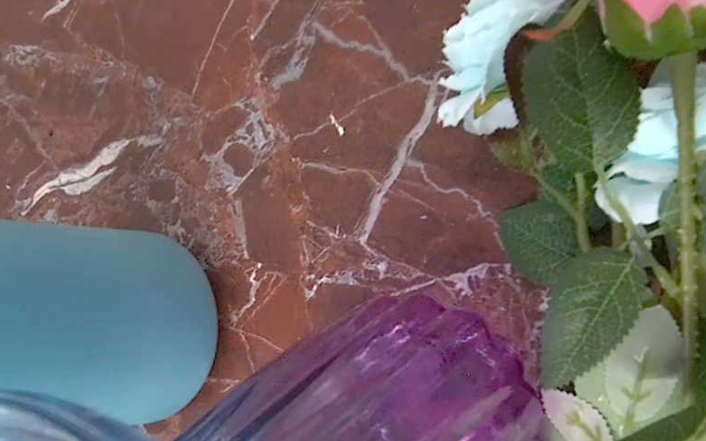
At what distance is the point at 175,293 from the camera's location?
0.298 meters

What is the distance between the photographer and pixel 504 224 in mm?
280

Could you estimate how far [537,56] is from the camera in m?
0.217

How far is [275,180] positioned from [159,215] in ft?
0.261

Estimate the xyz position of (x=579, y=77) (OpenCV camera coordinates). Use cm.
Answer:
(7.2, -4.2, 21.5)

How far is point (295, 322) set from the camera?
314 mm

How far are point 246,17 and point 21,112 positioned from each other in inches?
7.18

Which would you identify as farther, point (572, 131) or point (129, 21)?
point (129, 21)

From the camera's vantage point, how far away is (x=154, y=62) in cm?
36.9

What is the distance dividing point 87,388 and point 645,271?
0.734 feet

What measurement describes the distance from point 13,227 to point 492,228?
0.206 metres

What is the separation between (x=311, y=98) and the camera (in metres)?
0.326

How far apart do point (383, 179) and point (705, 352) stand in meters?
0.153

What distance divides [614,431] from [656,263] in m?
0.058

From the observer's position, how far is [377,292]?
0.300 meters

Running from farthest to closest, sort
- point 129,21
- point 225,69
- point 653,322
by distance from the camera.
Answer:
point 129,21 > point 225,69 > point 653,322

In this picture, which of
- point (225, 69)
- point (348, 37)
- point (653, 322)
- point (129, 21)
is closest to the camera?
point (653, 322)

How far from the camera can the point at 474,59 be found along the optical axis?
9.27 inches

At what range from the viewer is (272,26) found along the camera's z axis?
34.0 centimetres

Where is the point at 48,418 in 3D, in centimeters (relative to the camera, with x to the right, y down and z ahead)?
(-4.3, 2.6, 8.1)

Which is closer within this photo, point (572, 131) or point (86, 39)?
point (572, 131)

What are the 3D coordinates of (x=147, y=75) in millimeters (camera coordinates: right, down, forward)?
(-126, -80, 371)

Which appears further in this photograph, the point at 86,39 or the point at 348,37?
the point at 86,39
